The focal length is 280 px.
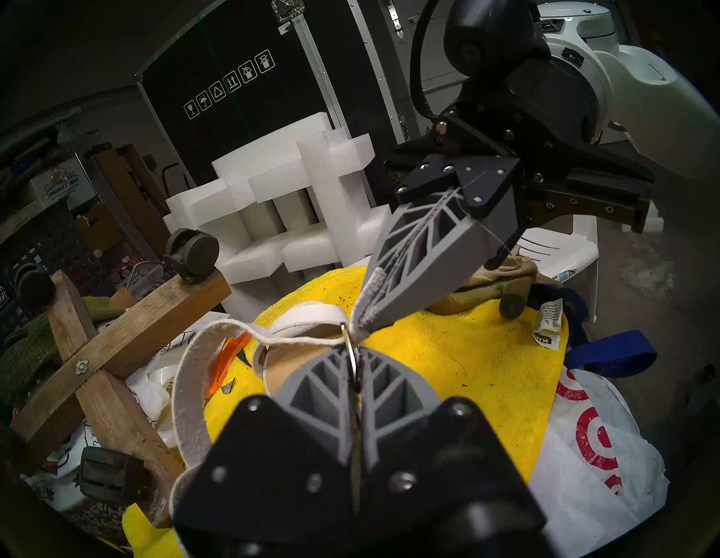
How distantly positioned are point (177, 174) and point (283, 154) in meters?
1.887

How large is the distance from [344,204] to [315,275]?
0.329 m

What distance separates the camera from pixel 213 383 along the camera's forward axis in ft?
0.988

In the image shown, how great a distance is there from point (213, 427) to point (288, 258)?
0.803 metres

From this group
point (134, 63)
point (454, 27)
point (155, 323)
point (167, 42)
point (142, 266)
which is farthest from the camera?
point (134, 63)

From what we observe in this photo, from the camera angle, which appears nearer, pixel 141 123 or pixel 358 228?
pixel 358 228

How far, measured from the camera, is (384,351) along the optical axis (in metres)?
0.223

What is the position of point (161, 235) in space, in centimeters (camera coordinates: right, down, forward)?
(-184.6, -39.0, 239.1)

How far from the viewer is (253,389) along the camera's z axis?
24.8 centimetres

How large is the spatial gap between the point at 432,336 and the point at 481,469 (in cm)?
17.7

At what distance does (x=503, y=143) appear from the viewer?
0.118 metres

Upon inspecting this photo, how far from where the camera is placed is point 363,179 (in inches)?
41.01

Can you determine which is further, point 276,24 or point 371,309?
point 276,24

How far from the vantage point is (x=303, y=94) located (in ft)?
3.161

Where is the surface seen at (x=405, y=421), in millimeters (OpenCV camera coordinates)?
(13, 40, 74)

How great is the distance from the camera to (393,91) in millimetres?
973

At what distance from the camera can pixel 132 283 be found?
129.9 cm

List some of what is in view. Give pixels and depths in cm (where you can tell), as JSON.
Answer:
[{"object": "metal buckle ring", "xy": [351, 352]}, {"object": "ankle strap", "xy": [372, 284], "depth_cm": 11.7}]
